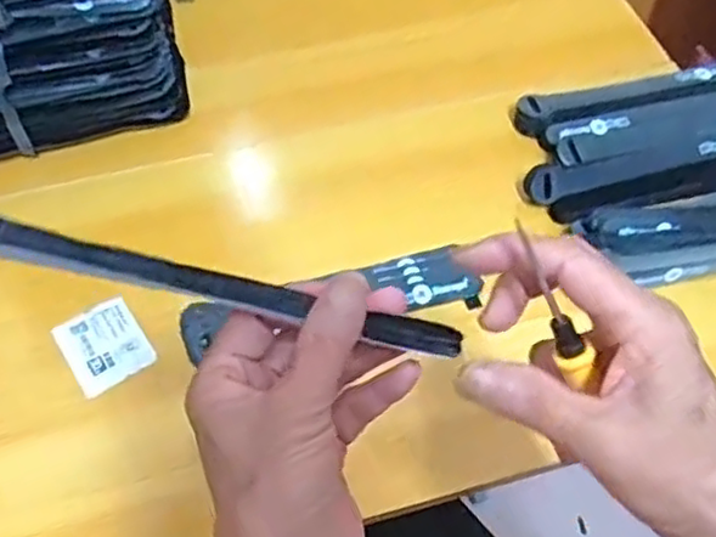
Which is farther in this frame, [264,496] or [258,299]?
[258,299]

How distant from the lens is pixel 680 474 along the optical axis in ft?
0.826

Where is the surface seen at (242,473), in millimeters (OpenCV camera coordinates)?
(-39, 69, 258)

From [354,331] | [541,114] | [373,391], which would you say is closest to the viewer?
[354,331]

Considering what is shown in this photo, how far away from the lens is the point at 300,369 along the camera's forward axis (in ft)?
0.870

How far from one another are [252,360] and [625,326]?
0.138 meters

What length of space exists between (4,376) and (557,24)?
52.0 centimetres

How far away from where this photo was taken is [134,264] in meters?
0.285

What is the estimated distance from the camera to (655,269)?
0.515m

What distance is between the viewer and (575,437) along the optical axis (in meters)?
0.260

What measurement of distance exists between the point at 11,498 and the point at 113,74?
29.2 centimetres

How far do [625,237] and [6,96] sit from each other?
0.431 meters

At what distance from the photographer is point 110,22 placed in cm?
51.6

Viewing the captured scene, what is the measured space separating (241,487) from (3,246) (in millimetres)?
127

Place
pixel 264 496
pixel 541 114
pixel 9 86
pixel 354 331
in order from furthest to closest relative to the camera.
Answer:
pixel 541 114 > pixel 9 86 > pixel 354 331 > pixel 264 496

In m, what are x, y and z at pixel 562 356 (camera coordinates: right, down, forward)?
(0.076, 0.033, 0.289)

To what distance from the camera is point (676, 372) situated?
26.0 centimetres

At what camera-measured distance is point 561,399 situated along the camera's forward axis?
265 millimetres

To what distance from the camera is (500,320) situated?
12.05 inches

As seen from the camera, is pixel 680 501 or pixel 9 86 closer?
pixel 680 501

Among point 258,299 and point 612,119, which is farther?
point 612,119

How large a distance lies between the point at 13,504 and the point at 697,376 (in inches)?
14.69

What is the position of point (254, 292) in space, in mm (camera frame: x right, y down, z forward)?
(-39, 9, 287)
